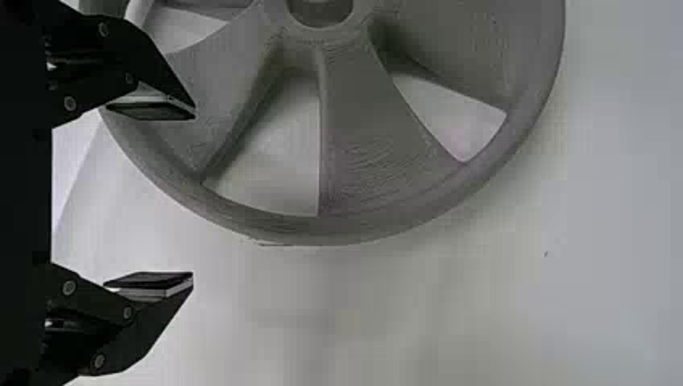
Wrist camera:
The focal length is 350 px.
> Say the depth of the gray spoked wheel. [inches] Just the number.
8.6
